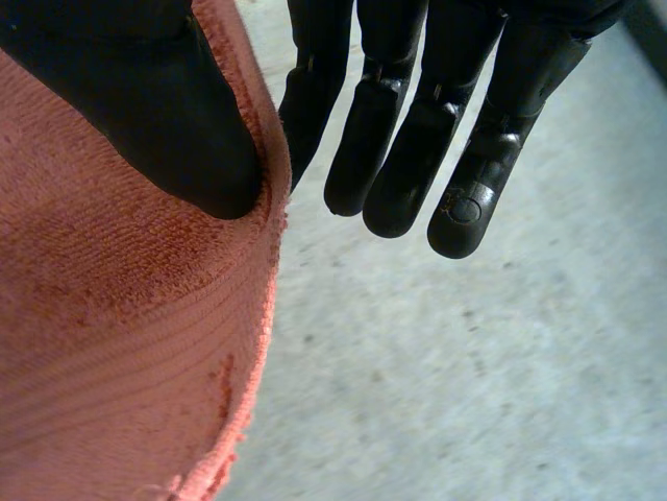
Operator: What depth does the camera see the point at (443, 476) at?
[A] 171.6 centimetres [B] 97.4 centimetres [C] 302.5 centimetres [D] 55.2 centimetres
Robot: D
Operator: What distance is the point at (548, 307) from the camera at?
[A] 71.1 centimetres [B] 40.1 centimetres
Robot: A
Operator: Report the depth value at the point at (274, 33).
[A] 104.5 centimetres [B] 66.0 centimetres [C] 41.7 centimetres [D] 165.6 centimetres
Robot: B
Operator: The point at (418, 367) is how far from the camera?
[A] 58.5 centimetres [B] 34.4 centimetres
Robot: A
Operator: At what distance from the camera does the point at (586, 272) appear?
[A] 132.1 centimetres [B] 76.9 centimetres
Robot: B
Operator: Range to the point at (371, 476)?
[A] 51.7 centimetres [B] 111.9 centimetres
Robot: A
